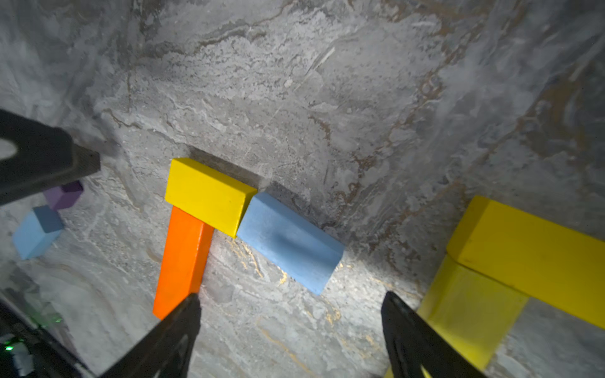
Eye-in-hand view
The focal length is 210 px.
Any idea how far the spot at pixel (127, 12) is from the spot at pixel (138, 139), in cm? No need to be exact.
9 cm
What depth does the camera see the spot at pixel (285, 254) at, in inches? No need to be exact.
5 in
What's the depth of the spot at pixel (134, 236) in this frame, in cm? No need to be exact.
18 cm
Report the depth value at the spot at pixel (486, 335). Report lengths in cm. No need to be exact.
10 cm
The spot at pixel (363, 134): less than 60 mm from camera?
no
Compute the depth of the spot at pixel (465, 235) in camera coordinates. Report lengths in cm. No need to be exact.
10 cm
